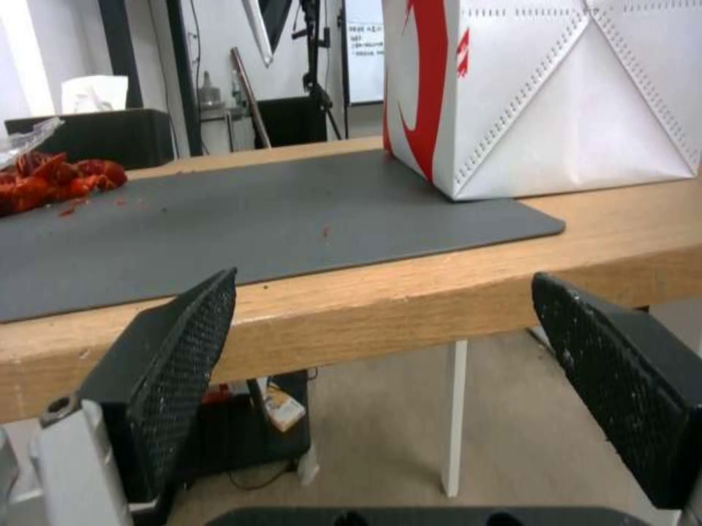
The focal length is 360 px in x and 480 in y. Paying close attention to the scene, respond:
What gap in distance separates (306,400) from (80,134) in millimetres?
910

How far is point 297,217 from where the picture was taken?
0.264 m

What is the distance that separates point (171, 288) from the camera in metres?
0.175

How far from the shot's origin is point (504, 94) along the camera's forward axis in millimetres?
240

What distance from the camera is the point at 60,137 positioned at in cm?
61.2

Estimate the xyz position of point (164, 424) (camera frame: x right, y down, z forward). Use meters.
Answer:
(-0.042, 0.027, 0.078)

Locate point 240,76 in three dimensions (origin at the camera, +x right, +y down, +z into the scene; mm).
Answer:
(-789, -990, 2488)

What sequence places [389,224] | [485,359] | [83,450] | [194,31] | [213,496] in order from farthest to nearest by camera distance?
1. [194,31]
2. [485,359]
3. [213,496]
4. [389,224]
5. [83,450]

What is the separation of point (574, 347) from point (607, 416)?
0.016 metres

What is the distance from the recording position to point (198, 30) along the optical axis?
2.373m

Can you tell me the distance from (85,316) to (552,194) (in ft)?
0.949

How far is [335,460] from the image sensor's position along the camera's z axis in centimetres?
113.3

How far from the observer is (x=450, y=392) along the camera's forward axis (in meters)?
0.918

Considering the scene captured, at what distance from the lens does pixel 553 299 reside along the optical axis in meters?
0.110

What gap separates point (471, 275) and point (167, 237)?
0.212 m

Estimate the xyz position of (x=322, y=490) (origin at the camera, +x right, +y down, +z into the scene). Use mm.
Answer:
(-87, 507, 1050)

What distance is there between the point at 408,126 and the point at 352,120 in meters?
2.414

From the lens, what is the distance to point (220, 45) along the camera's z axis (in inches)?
97.83

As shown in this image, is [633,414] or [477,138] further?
[477,138]

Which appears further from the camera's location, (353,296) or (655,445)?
(353,296)

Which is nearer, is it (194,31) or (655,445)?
(655,445)

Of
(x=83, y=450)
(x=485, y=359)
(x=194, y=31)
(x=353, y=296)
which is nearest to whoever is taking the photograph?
(x=83, y=450)

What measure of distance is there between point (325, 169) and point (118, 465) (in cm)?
38.7
